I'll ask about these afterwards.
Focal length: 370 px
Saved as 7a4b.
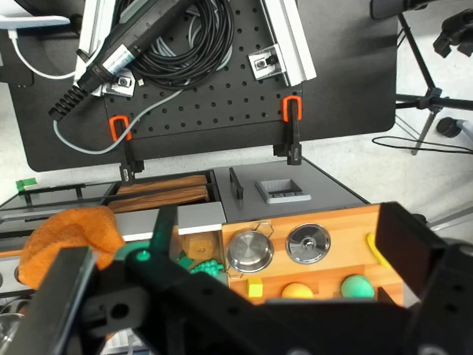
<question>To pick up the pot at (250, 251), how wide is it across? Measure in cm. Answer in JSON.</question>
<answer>{"estimate_cm": 9.9}</answer>
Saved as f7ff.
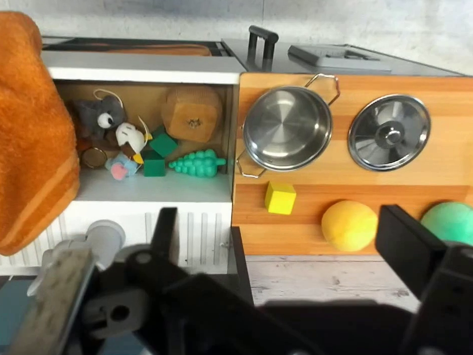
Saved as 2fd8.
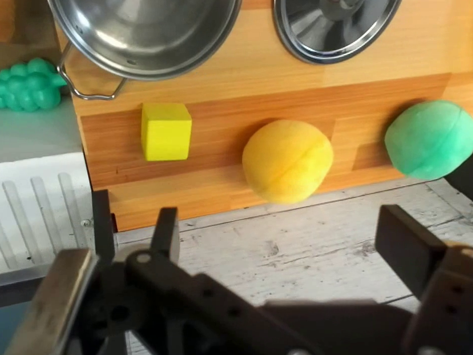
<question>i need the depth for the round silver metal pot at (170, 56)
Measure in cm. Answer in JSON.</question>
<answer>{"estimate_cm": 21.9}</answer>
